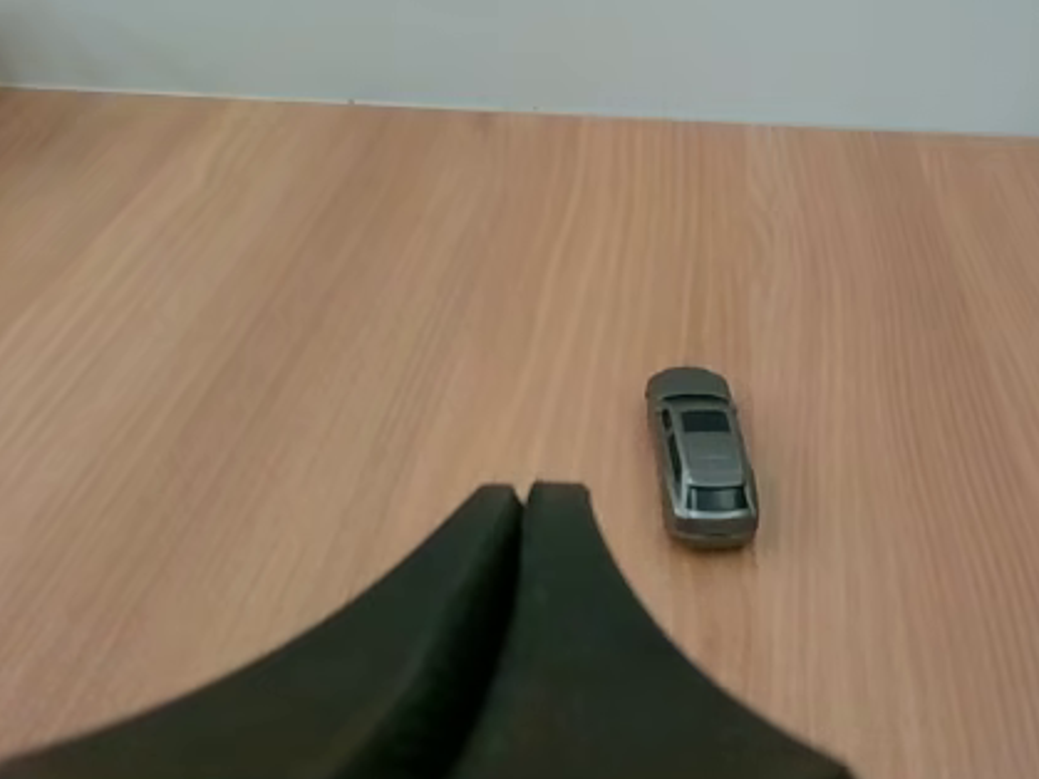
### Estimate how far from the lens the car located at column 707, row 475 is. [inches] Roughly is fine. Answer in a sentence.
The distance from the camera to the car located at column 707, row 475 is 11in.

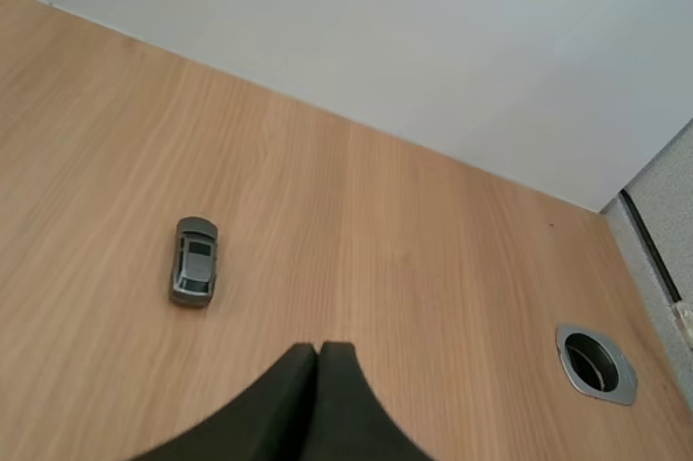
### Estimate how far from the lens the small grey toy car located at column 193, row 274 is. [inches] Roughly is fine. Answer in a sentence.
The distance from the camera to the small grey toy car located at column 193, row 274 is 13in.

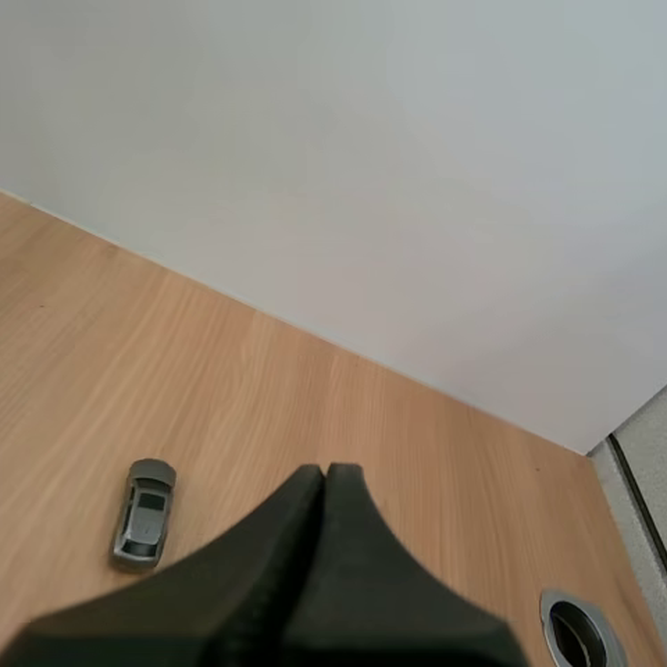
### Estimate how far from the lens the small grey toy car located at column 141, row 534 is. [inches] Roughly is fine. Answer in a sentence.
The distance from the camera to the small grey toy car located at column 141, row 534 is 11in.

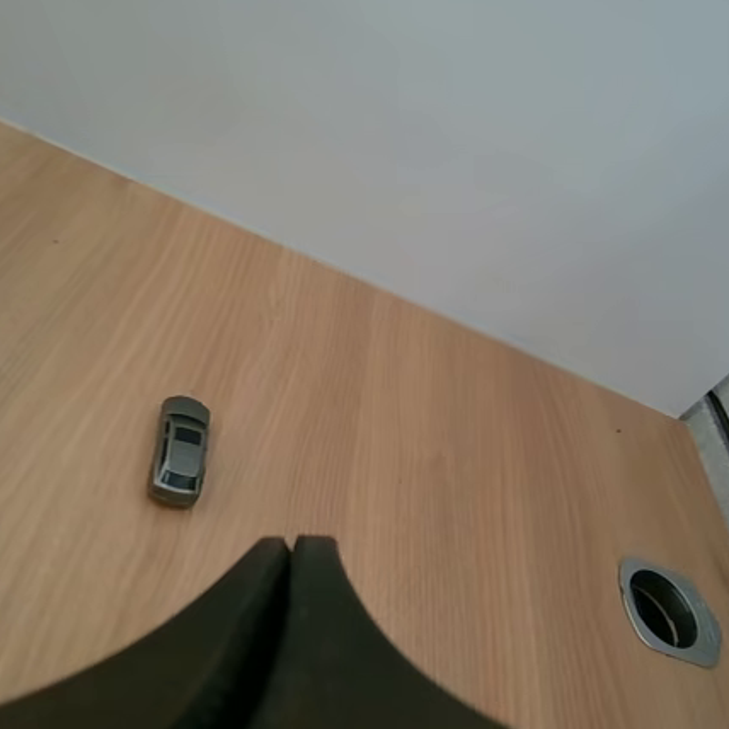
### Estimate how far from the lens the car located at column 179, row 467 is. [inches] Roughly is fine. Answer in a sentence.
The distance from the camera to the car located at column 179, row 467 is 13in.

